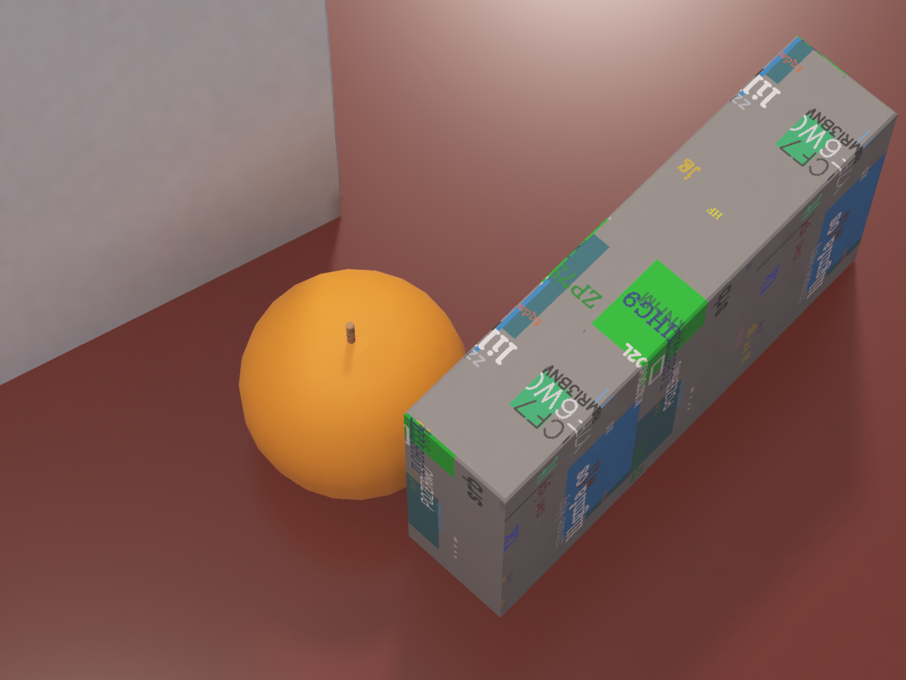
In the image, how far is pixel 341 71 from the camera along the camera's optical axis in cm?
94.7

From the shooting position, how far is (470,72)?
37.28 inches

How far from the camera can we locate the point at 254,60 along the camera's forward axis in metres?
0.810

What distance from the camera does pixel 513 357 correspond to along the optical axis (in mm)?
795

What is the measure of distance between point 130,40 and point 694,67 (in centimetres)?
24.9

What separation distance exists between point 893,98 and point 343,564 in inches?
9.69

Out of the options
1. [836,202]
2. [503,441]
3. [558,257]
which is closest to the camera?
[503,441]

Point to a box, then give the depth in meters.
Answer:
[643,326], 0.799 meters

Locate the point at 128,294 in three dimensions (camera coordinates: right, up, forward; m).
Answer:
(-0.103, 0.015, 0.892)

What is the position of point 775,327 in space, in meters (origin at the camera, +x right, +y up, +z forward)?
(0.103, 0.004, 0.893)

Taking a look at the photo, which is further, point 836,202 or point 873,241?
point 873,241

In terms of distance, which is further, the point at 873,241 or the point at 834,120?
the point at 873,241

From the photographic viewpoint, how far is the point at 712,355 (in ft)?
2.792

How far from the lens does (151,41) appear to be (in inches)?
30.40

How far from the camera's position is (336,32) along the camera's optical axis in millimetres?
953

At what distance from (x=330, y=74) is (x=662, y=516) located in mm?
173

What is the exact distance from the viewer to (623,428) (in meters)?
0.825

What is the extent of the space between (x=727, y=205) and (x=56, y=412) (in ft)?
0.753
